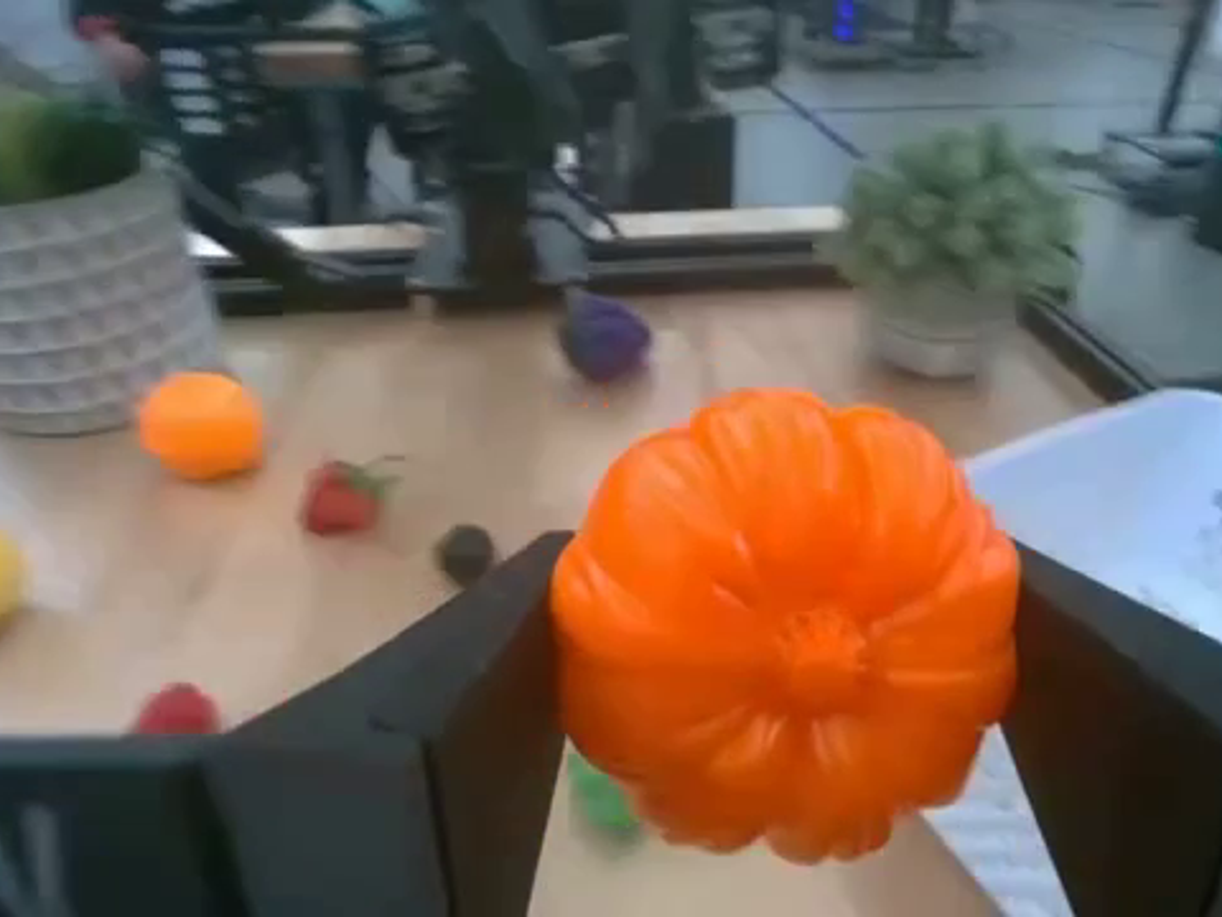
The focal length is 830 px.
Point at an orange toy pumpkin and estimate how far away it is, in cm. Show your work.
Position in the image: (785, 650)
Edges: (776, 851), (790, 388)
Span in the image = √((790 − 776)² + (851 − 388)²) = 463 px
Actual span ≈ 5.1 cm
Distance from the camera = focal length × actual span ÷ span in the image = 830 × 5.1 ÷ 463 = 9.1 cm
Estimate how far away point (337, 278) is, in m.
0.585
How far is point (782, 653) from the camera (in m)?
0.083
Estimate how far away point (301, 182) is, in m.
1.880
